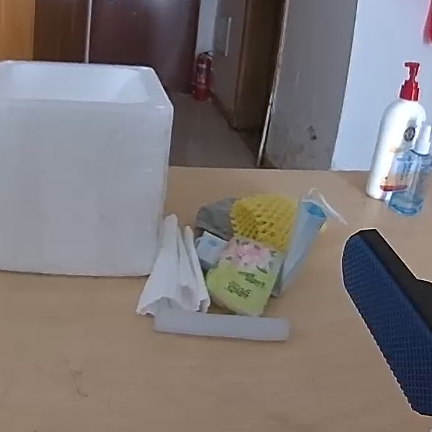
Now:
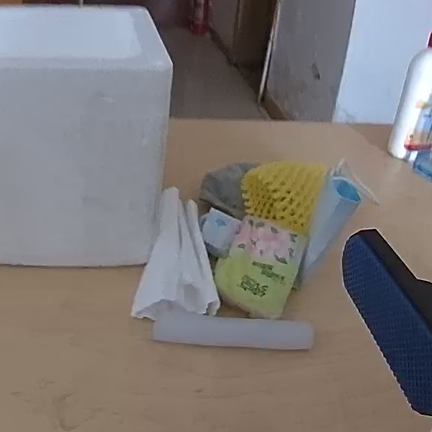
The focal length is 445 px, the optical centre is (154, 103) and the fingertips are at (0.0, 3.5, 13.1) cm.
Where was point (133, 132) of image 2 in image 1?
[140, 162]
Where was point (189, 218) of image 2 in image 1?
[185, 239]
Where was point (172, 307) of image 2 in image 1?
[171, 305]
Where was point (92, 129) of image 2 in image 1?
[108, 158]
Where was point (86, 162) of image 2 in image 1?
[103, 184]
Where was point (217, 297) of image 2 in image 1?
[208, 297]
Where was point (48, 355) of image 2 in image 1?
[66, 340]
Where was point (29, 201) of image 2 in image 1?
[53, 216]
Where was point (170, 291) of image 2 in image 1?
[169, 291]
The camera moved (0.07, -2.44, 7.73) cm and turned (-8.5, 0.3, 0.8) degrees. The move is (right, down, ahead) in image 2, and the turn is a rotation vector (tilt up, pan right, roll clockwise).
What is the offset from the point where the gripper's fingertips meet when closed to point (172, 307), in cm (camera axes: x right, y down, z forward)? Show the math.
Same point in image 1: (171, 305)
Lens distortion: noticeable, but triangulation still works here
Corrected for the turn = (171, 305) rotated by (8.5, -0.3, -0.8) degrees = (170, 230)
Shift in y = 230 - 307 = -77 px
Pixels from centre = 230 - 103 = 127 px
Depth = (focal length × move down - pixels from centre × move ahead) / shift = (445 × (-2.44) - 127 × 7.73) / (-77) = (-1085.8 - 981.71) / (-77) = -2067.51 / (-77) = 26.9 cm
Right of the camera ≈ 1.1 cm
Down from the camera ≈ 13.4 cm
From the fingertips = (right, down, depth) - fingertips = (1.1, 13.4, 26.9) - (0.0, 3.5, 13.1) = (1.1, 9.9, 13.8) cm
Between the fingers? no
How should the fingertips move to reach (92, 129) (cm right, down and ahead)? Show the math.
Same point in image 1: (108, 158)
Lens distortion: small
Corrected for the turn = (108, 158) rotated by (8.5, -0.3, -0.8) degrees = (106, 92)
Shift in y = 92 - 129 = -37 px
Pixels from centre = 92 - 103 = -11 px
Depth = (focal length × move down - pixels from centre × move ahead) / shift = (445 × (-2.44) - (-11) × 7.73) / (-37) = (-1085.8 - (-85.03)) / (-37) = -1000.77 / (-37) = 27.0 cm
Right of the camera = (x - centre x) × depth / focal length = (92 - 154) × 27.0 / 445 = -3.8 cm
Down from the camera = (y - centre y) × depth / focal length = (129 - 103) × 27.0 / 445 = 1.6 cm
From the fingertips = (right, down, depth) - fingertips = (-3.8, 1.6, 27.0) - (0.0, 3.5, 13.1) = (-3.8, -1.9, 13.9) cm
Between the fingers? no
